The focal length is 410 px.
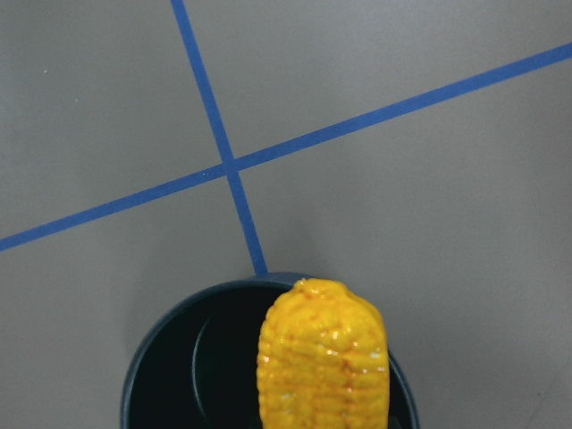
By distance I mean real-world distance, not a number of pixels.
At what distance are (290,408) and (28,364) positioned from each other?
1.020 ft

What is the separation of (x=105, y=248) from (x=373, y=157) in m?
0.233

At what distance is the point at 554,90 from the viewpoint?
11.30 inches

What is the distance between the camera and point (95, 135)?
0.349 meters

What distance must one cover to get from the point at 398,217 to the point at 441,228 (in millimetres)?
31

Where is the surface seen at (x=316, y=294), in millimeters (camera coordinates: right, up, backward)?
(12, -33, -167)

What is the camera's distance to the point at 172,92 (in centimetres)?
33.7

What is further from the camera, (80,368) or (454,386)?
(80,368)

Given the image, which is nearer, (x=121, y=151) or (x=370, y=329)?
(x=370, y=329)

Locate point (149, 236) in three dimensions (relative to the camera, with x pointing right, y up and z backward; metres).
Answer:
(-0.113, -0.019, -0.341)

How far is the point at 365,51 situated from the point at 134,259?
24.7cm

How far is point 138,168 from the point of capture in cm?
34.2

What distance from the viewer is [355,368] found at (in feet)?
0.499

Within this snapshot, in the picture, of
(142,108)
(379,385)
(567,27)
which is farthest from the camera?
(142,108)

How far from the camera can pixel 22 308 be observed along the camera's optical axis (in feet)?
1.185

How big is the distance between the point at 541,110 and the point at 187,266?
0.944 ft

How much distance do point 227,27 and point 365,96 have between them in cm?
12.4

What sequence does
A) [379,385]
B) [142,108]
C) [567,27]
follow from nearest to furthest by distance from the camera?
1. [379,385]
2. [567,27]
3. [142,108]

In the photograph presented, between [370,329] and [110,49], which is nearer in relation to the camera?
[370,329]

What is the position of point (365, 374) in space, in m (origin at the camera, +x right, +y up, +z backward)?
(0.029, -0.060, -0.152)

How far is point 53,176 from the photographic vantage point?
0.356m

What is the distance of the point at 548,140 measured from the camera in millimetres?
288

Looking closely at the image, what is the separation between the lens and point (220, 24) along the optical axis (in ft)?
1.083
